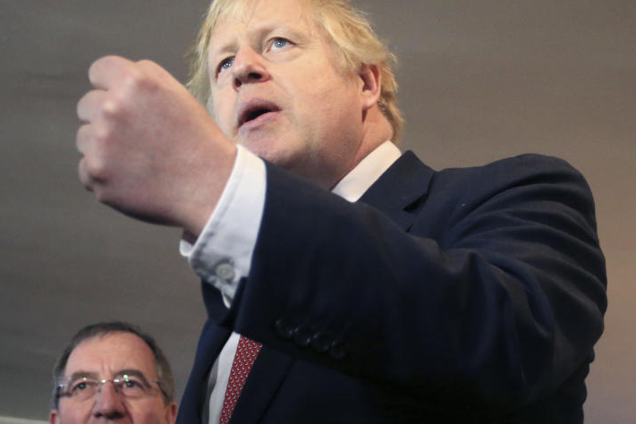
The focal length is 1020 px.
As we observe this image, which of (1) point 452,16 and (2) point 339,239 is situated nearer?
(2) point 339,239

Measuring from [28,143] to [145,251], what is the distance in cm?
104

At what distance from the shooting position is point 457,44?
333cm

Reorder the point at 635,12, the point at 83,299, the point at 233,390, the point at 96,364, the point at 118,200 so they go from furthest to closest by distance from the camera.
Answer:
the point at 83,299 → the point at 635,12 → the point at 96,364 → the point at 233,390 → the point at 118,200

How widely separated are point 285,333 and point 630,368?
18.4 ft

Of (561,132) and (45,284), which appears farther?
(45,284)

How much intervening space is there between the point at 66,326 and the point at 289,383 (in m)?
5.25

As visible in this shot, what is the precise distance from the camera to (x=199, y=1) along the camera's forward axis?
3.16 meters

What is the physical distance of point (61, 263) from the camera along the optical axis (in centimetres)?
510

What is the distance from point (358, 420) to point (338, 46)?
632mm

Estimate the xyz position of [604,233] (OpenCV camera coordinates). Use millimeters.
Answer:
(1265, 93, 4542)

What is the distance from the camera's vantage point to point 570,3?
10.2 ft

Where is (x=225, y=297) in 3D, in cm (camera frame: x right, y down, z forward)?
(-6, 5, 63)

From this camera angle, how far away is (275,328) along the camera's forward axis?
617mm

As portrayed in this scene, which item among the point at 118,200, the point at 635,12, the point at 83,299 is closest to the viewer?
the point at 118,200

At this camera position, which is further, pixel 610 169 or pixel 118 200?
pixel 610 169

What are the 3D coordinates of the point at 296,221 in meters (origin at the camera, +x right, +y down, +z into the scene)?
(-0.01, 0.01, 0.61)

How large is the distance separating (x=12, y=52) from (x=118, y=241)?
153 centimetres

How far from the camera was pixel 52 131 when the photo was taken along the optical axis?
3.96 m

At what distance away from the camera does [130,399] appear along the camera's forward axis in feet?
7.58

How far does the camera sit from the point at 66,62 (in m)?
3.50

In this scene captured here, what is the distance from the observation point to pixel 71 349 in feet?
8.08

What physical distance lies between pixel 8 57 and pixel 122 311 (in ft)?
7.74
